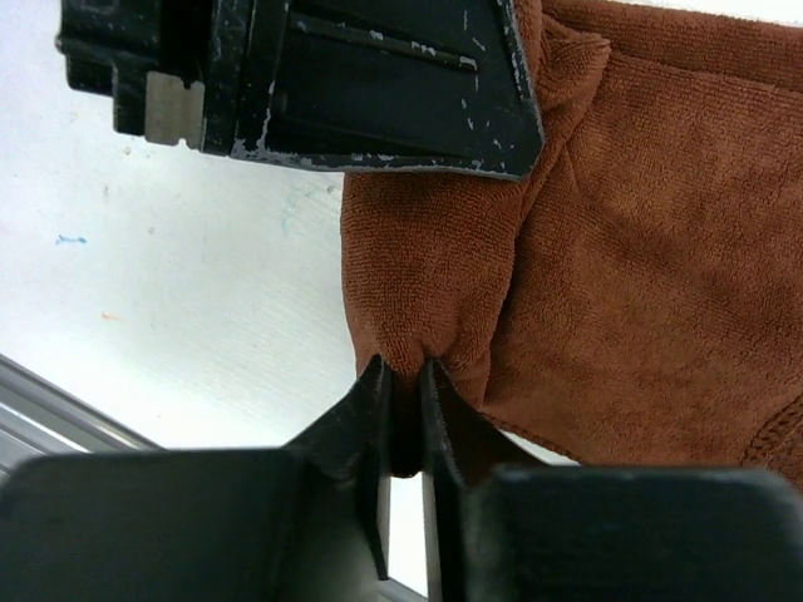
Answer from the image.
The lateral shift required before the jaws line up with the rust-brown towel seen at x=609, y=301 is 6.5 cm to the right.
The distance between the camera and the rust-brown towel seen at x=609, y=301 comes out to 16.0 cm.
